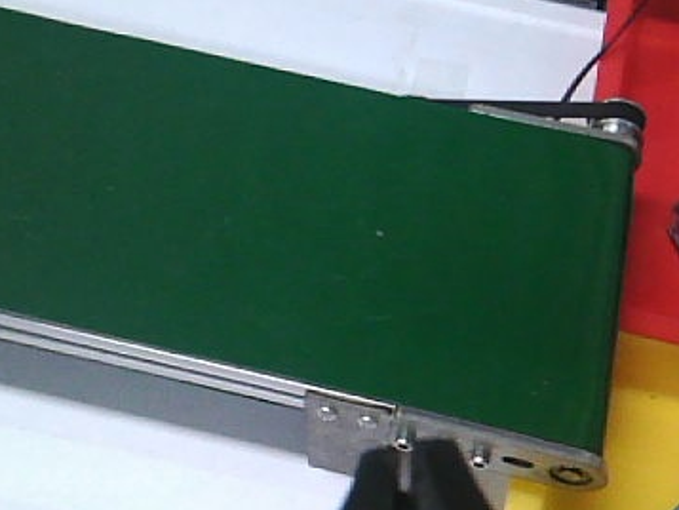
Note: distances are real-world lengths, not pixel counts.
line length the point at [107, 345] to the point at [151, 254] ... 41 millimeters.
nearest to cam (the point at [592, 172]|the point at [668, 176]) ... The point at [592, 172].
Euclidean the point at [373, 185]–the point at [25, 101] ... 155 millimeters.
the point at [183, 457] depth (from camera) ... 404 millimeters.
